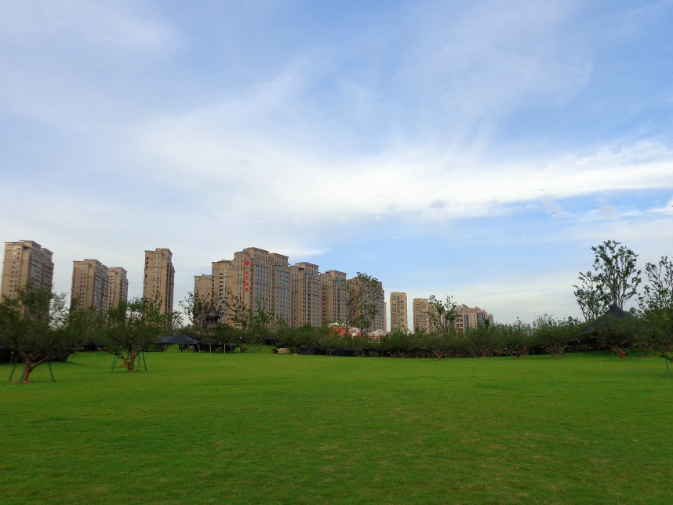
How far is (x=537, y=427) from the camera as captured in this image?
31.5 feet

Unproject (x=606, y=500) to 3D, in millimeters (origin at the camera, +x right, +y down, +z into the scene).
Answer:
(2973, 2737, 5431)

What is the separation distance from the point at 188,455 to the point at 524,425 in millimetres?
6444

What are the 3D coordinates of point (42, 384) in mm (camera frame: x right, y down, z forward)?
(-10730, 4845, 18017)

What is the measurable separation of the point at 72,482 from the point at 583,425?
8922 mm

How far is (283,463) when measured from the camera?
7.04m

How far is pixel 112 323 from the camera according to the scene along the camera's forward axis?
30.1 metres

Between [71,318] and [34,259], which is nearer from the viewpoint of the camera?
[71,318]

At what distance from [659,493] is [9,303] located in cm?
2022

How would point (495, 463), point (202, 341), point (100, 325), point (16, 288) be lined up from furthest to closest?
point (202, 341), point (100, 325), point (16, 288), point (495, 463)

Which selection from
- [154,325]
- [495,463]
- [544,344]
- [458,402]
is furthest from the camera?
[544,344]

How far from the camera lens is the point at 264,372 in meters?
24.9

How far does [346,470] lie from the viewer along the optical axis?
6.66 m

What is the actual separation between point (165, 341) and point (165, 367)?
21481 mm

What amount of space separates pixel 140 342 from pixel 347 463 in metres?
22.6

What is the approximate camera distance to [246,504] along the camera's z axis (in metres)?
5.34

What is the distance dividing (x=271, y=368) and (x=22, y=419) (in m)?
19.0

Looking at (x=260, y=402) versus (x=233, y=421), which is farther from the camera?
(x=260, y=402)

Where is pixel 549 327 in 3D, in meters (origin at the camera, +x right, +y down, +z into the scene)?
(20.29, 7.18, 47.12)

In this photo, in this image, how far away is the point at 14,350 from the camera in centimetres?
1886

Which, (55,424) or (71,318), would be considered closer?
(55,424)

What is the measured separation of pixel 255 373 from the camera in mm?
24210

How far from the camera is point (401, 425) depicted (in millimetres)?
9889
